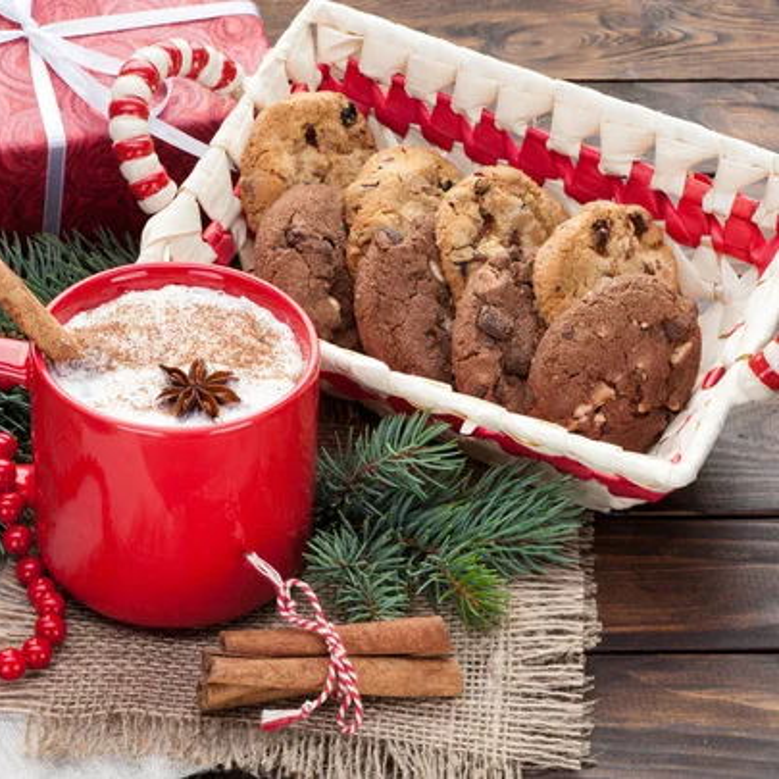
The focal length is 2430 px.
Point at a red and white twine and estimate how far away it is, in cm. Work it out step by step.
Position in the image: (337, 666)
Opposite edges: (252, 552), (343, 733)
Span in the image = sqrt((343 - 252)**2 + (733 - 552)**2) = 203 px
Physical span ~ 5.9 cm
Distance = focal length * physical span / span in the image = 2430 * 5.9 / 203 = 70.6 cm
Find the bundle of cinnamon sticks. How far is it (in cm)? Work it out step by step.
Position in the image: (308, 662)
Opposite edges: (202, 672), (452, 656)
Span in the image = sqrt((452 - 202)**2 + (672 - 656)**2) = 251 px
Physical span ~ 7.4 cm
Distance = focal length * physical span / span in the image = 2430 * 7.4 / 251 = 71.6 cm
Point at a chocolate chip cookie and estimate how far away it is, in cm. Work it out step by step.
Position in the image: (620, 362)
Opposite edges: (560, 424), (683, 297)
Span in the image = sqrt((683 - 560)**2 + (424 - 297)**2) = 177 px
Physical span ~ 5.5 cm
Distance = focal length * physical span / span in the image = 2430 * 5.5 / 177 = 75.5 cm
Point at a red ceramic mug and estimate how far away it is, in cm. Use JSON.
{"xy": [152, 477], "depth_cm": 70.2}
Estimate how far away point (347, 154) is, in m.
0.847
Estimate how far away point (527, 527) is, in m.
0.760
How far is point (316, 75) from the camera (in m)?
0.872
